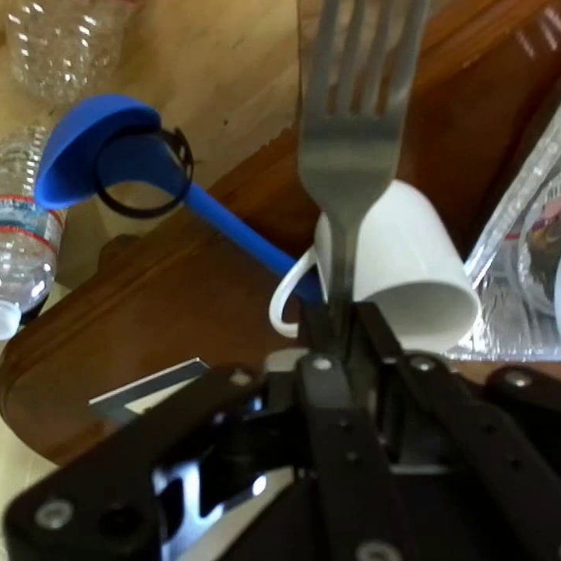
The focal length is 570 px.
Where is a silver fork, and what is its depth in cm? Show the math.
Location: (351, 137)
Opposite edges: (298, 159), (392, 177)
Span in the image = sqrt((392 - 298)**2 + (177 - 159)**2) = 96 px
Actual span ~ 2.6 cm
Depth = focal length * actual span / span in the image = 570 * 2.6 / 96 = 15.4 cm
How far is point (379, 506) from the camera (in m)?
0.077
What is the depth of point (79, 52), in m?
0.429
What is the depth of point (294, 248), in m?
0.410
